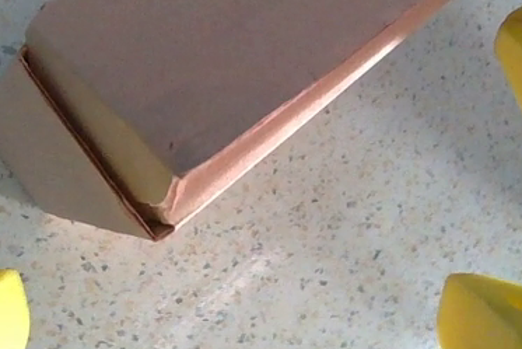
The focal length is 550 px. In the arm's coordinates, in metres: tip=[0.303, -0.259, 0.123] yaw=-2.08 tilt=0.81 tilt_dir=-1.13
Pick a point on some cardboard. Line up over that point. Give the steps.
Cardboard: pixel (185, 62)
Spot straight below the gripper: (64, 242)
Offset right in the picture ≈ -0.012 m, after correcting for the viewing angle (in raw pixels, the point is right of the landing spot)
Offset up in the picture ≈ 0.039 m
Picture right, in the arm's axes = (cos(yaw), sin(yaw)) = (cos(-2.08), sin(-2.08)) = (-0.487, -0.873)
Picture up, in the arm's axes = (-sin(yaw), cos(yaw)) = (0.873, -0.487)
Move = offset right × picture right + offset up × picture up = -0.012 × (-0.487, -0.873) + 0.039 × (0.873, -0.487) = (0.040, -0.009) m
Target = tip + move = (0.303, -0.259) + (0.040, -0.009) = (0.343, -0.268) m
Distance to move = √(0.040² + (-0.009)²) = 0.041 m
Lined up before moving (within 0.02 m)? 0.041 ≥ 0.02, so no
